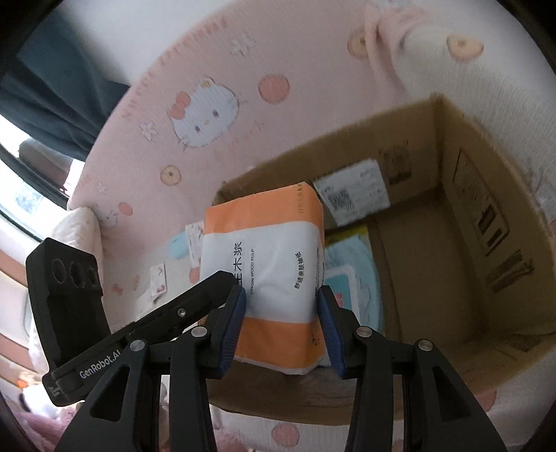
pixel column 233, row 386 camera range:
16.6 centimetres
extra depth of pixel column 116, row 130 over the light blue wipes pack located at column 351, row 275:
15.5 centimetres
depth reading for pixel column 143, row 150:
46.1 centimetres
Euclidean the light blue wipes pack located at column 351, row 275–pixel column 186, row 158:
47.8 centimetres
